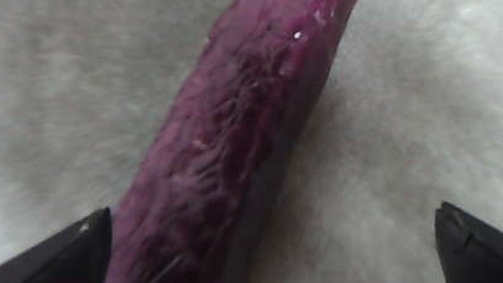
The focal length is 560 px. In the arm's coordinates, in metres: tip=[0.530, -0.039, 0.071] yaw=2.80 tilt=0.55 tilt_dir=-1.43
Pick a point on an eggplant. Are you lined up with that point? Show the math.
Eggplant: at (241, 148)
Going straight down, the gripper lands at: (317, 212)
Offset right in the image ≈ -0.013 m
Offset up in the image ≈ 0.020 m
Image right, in the arm's axes = (cos(yaw), sin(yaw)) = (cos(2.80), sin(2.80)) = (-0.942, 0.335)
Image up, in the arm's axes = (-sin(yaw), cos(yaw)) = (-0.335, -0.942)
Move = offset right × image right + offset up × image up = -0.013 × (-0.942, 0.335) + 0.020 × (-0.335, -0.942) = (0.006, -0.023) m
Goal = tip + move = (0.530, -0.039) + (0.006, -0.023) = (0.536, -0.062) m
Distance to move = √(0.006² + (-0.023)²) = 0.024 m
Lined up (within 0.02 m)? 0.024 ≥ 0.02, so no
